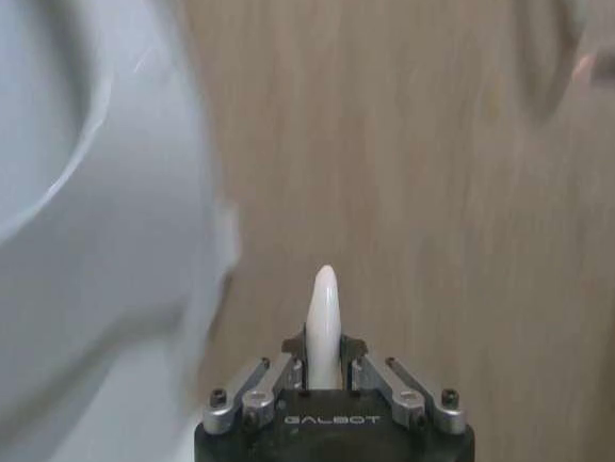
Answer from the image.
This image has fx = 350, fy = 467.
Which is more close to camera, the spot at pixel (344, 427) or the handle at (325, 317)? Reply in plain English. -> It looks like the spot at pixel (344, 427) is nearer.
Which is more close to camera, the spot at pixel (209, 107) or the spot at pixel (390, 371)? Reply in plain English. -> It looks like the spot at pixel (390, 371) is nearer.
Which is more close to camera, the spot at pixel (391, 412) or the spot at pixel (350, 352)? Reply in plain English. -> It looks like the spot at pixel (391, 412) is nearer.
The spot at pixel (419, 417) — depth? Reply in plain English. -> Looks like 0.130 m.
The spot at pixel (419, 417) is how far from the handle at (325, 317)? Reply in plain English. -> It comes to 0.087 m.
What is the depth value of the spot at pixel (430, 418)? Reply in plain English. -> Roughly 0.136 m from the viewpoint.
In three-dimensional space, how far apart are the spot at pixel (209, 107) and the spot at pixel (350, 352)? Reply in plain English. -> roughly 0.554 m
